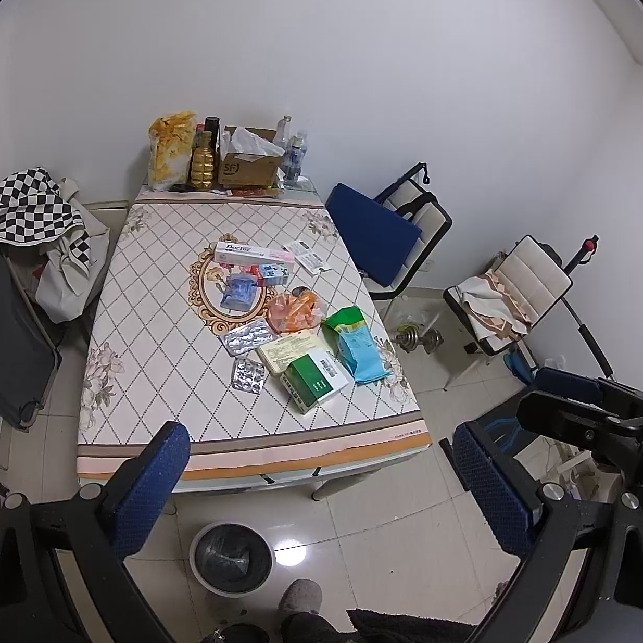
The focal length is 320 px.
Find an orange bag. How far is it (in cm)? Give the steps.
Location: (294, 312)
Opposite edges: (267, 319), (320, 303)
Size in pixels = sqrt((320 - 267)^2 + (319 - 303)^2) = 55 px
Physical size ≈ 12.6 cm
Distance from the camera = focal length * physical size / size in pixels = 320 * 12.6 / 55 = 73.3 cm
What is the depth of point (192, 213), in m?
0.899
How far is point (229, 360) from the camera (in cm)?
61.9
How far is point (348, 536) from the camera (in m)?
1.065
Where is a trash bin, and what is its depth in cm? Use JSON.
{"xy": [232, 559], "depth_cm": 87.9}
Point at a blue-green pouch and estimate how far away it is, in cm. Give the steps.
Location: (356, 343)
Opposite edges: (340, 309), (369, 382)
Size in pixels = sqrt((369 - 340)^2 + (382 - 309)^2) = 79 px
Physical size ≈ 17.8 cm
Distance from the camera = focal length * physical size / size in pixels = 320 * 17.8 / 79 = 72.1 cm
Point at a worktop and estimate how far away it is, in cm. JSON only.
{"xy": [161, 310], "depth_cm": 64.6}
